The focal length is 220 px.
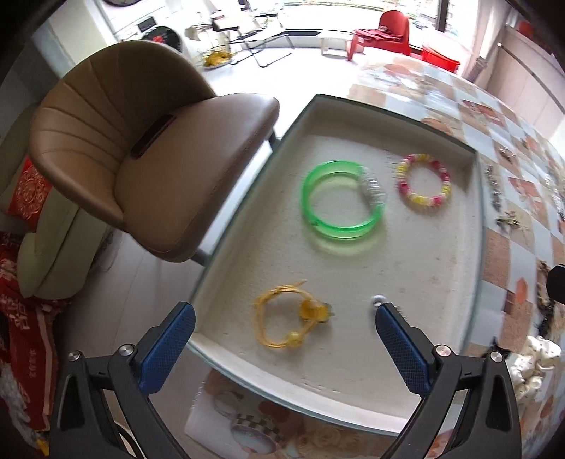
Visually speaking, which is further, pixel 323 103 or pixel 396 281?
pixel 323 103

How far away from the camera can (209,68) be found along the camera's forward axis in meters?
1.532

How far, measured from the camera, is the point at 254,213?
19.2cm

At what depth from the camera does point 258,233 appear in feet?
0.641

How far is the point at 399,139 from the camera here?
0.693 feet

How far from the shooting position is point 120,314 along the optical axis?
801 millimetres

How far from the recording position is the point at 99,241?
0.819 m

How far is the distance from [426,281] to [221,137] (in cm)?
46.8

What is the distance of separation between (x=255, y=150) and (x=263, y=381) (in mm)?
444

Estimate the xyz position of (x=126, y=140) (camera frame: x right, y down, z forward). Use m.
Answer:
(-0.500, -0.319, 0.496)

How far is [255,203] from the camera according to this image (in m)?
0.188

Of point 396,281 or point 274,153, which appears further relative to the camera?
point 274,153

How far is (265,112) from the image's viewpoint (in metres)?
0.458

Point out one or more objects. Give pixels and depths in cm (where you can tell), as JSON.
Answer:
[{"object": "tan chair", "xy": [141, 141], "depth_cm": 48.9}, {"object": "green bangle", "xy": [341, 201]}, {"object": "yellow cord bracelet", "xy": [288, 320]}, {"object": "shallow grey tray", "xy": [475, 226]}, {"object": "pink-and-yellow bead bracelet", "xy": [424, 184]}]

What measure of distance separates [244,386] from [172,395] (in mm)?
887

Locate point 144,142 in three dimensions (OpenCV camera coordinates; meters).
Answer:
(-0.405, -0.284, 0.483)

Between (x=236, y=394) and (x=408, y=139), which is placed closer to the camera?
(x=236, y=394)

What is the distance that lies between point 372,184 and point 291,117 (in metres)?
1.083
